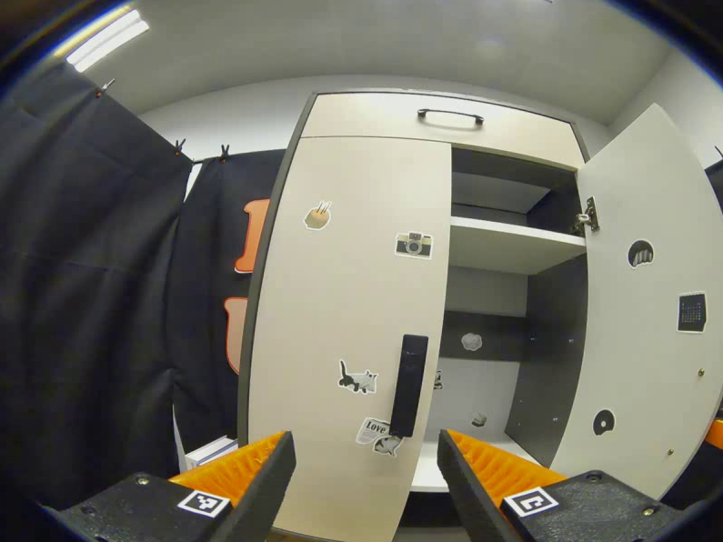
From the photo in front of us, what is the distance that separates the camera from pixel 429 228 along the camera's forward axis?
1.286 ft

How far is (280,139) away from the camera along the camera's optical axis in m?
1.204

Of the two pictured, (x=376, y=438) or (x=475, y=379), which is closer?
(x=376, y=438)

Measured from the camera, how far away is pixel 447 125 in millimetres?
432

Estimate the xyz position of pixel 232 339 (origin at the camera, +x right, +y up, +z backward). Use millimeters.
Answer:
(-448, -262, -910)

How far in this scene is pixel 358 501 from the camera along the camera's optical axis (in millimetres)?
314

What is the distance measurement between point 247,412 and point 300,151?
1.575ft

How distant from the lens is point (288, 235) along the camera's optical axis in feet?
1.355

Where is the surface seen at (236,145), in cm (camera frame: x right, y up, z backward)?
(-60.5, 70.9, -121.3)

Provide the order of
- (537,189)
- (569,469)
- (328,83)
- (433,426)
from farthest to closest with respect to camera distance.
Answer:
(328,83) → (433,426) → (537,189) → (569,469)

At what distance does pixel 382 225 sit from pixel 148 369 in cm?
99.2

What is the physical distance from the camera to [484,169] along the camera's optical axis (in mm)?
477

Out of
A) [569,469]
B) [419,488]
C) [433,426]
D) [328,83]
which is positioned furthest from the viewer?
[328,83]

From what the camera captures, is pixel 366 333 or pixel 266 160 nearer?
pixel 366 333

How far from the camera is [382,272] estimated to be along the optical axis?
385 mm

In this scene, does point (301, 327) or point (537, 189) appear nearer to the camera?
point (301, 327)

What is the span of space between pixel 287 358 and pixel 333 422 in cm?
11.9

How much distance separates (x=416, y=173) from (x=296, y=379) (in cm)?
38.2

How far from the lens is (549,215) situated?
1.714 ft

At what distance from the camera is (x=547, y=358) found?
18.97 inches

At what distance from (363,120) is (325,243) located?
270 millimetres

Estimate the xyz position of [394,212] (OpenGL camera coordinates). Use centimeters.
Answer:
(4.6, 9.5, -40.4)

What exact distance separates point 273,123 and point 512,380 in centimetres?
161.8
